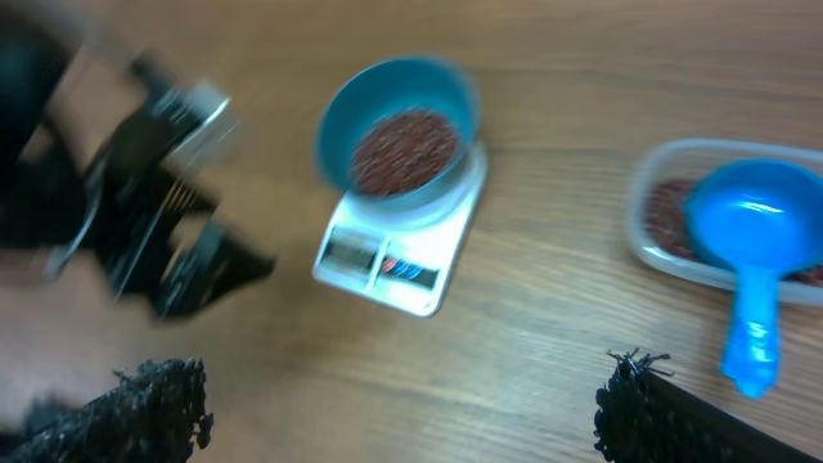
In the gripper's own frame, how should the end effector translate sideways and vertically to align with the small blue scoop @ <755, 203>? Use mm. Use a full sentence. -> In the end effector's frame, pointing the fingers straight at the small blue scoop @ <755, 203> calls for a shift of 272 mm to the right and 45 mm down.
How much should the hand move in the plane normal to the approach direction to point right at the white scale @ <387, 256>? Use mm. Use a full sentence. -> The sideways and vertical offset from the gripper's axis to the white scale @ <387, 256> is 24 mm to the left and 143 mm down.
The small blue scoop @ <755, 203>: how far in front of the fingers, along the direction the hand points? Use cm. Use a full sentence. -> Along the tool axis, the small blue scoop @ <755, 203> sits beyond the tool tip by 23.5 cm.
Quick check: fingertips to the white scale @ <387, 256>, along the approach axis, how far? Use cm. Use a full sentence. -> The axial distance from the jaws to the white scale @ <387, 256> is 32.7 cm.
